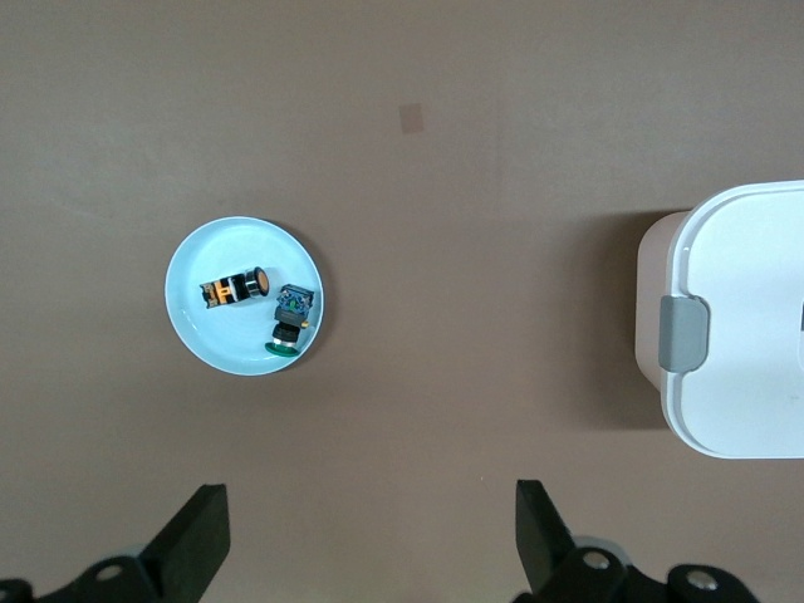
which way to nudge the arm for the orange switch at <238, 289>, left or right left
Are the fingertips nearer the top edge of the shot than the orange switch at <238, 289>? no
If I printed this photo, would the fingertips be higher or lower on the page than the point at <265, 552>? higher
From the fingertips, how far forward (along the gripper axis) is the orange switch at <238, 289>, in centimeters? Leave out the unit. 37.8
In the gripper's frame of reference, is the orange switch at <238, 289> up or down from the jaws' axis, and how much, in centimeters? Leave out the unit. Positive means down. -4.9
